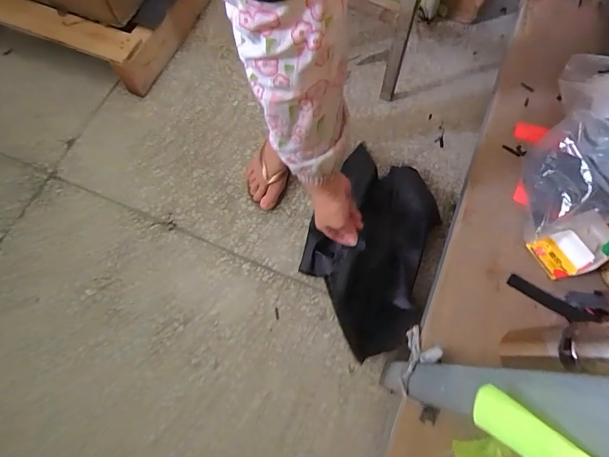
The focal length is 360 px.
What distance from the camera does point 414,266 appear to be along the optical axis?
685mm

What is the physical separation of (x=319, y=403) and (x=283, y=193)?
1.397ft

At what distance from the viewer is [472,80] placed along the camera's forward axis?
904 millimetres

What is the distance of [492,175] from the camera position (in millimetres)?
616

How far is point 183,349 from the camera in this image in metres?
0.673

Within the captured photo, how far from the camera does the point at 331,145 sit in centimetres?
43.0

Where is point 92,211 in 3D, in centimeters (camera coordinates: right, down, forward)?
(-44.1, -3.5, 74.3)

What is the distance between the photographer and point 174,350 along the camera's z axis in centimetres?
67.2

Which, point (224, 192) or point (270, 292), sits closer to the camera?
point (270, 292)

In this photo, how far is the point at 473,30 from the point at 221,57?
671 mm

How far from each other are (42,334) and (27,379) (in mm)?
76

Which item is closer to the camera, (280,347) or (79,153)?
(280,347)

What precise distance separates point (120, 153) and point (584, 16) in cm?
104.6

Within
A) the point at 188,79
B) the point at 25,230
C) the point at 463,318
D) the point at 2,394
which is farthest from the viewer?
the point at 188,79

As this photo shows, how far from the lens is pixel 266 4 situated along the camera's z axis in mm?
270

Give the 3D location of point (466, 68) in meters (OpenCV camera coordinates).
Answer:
(0.417, -0.412, 0.918)

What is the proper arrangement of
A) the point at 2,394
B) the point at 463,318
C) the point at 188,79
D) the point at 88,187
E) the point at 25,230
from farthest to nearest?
the point at 188,79 > the point at 88,187 > the point at 25,230 > the point at 2,394 > the point at 463,318

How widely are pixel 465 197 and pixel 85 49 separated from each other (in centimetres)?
83.8

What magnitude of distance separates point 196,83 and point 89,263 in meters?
0.502

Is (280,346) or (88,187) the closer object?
(280,346)

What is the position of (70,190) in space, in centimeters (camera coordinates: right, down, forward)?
(-51.1, -8.4, 77.8)

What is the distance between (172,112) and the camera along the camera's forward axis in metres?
0.855

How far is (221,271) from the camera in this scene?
734 millimetres
